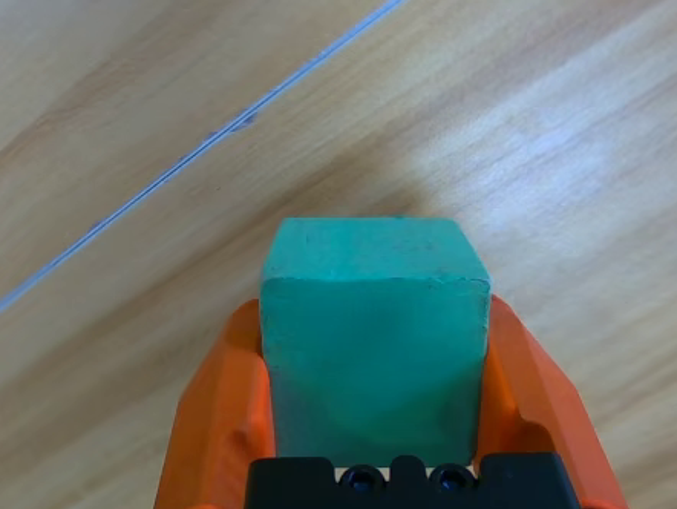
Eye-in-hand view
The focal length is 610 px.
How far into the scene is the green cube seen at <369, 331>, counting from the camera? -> About 0.108 m
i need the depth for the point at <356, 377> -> About 0.111 m
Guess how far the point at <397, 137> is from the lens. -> About 0.158 m
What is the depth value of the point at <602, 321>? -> About 0.172 m
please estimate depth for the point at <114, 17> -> About 0.151 m
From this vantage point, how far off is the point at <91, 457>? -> About 0.190 m
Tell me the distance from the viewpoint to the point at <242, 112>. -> About 0.157 m
